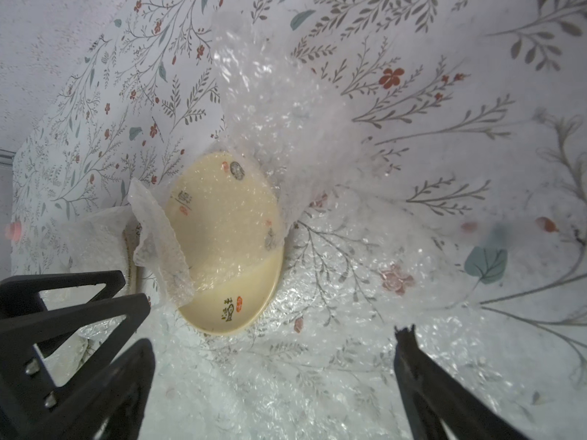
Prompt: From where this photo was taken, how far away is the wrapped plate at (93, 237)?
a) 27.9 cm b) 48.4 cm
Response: a

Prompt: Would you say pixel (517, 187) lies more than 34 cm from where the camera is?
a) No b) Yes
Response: a

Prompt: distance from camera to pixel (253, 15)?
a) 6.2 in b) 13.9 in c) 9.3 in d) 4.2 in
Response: c

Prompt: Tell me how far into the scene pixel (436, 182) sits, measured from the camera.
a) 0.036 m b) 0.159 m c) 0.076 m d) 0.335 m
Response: b

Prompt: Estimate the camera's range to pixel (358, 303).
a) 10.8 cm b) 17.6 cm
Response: b

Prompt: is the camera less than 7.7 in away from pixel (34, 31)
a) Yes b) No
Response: b

